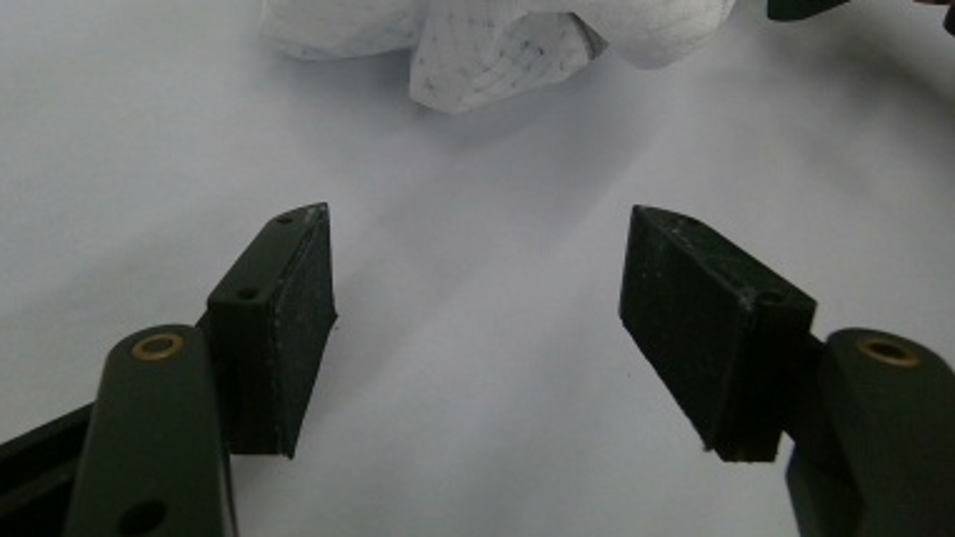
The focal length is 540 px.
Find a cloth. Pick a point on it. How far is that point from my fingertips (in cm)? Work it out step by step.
Where the fingertips would meet: at (474, 268), depth ~ 11.2 cm
Cloth: at (508, 6), depth ~ 13.1 cm
Forward = object depth - fingertip depth = 13.1 - 11.2 = 1.9 cm
Right of the fingertips ~ 1.0 cm
Down from the fingertips ~ -6.3 cm
Straight-line distance = sqrt(forward**2 + right**2 + down**2) = sqrt(1.9**2 + 1.0**2 + (-6.3)**2) = 6.7 cm
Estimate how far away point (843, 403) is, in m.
0.06
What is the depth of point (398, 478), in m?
0.12
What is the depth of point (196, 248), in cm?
13.0
